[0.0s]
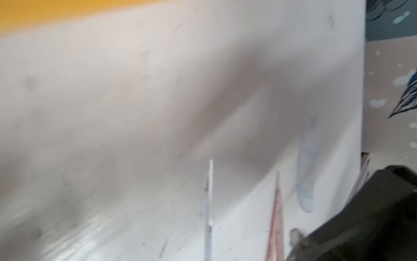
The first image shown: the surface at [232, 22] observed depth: 19.3cm
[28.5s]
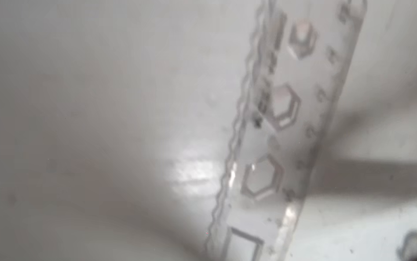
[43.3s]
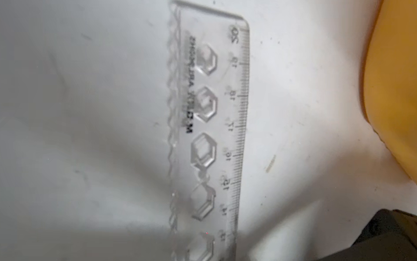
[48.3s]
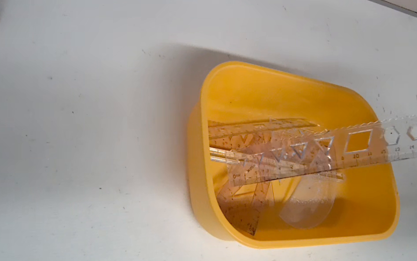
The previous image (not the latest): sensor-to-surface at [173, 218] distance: 9.5cm
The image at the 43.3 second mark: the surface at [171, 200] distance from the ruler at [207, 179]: 1.5cm
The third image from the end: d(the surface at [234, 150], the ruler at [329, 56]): 3.6cm
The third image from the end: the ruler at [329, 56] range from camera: 8.5cm
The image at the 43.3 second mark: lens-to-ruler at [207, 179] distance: 10.2cm
